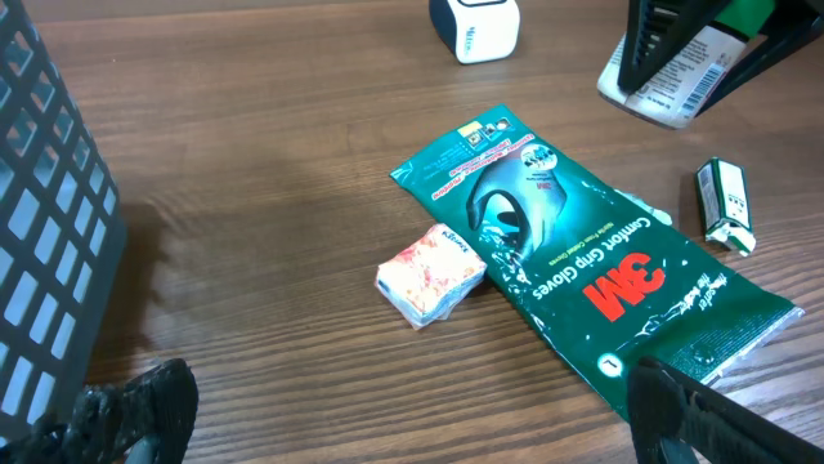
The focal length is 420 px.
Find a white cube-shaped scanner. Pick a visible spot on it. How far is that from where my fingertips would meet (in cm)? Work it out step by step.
Where the fingertips would meet: pixel (409, 380), depth ≈ 9.5 cm
White cube-shaped scanner: pixel (477, 23), depth ≈ 50.3 cm
Ahead = object depth − fingertip depth = 50.3 − 9.5 = 40.8 cm
Right of the fingertips ≈ 7.8 cm
Down from the fingertips ≈ -28.6 cm
Total distance = √(ahead² + right² + down²) = √(40.8² + 7.8² + (-28.6)²) = 50.4 cm
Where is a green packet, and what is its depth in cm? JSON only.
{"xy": [622, 294], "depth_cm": 29.6}
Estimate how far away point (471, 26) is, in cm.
50.4
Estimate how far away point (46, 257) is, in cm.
22.8
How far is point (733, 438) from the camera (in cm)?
6.6
